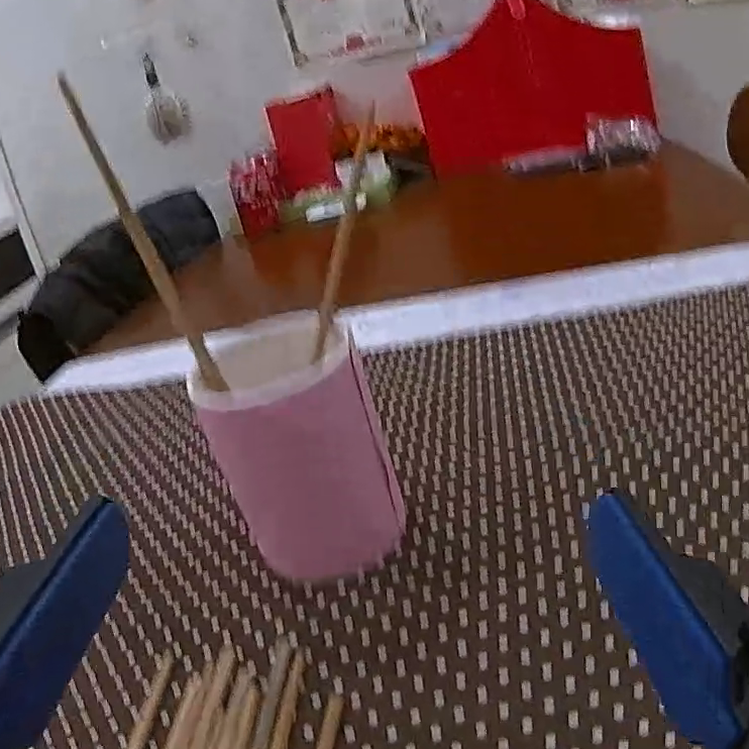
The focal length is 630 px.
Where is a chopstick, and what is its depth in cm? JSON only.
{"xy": [207, 357], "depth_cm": 29.5}
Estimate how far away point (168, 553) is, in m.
0.336
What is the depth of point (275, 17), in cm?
117.2
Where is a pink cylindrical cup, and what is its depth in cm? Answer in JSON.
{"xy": [297, 439], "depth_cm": 26.0}
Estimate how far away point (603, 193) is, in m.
0.744
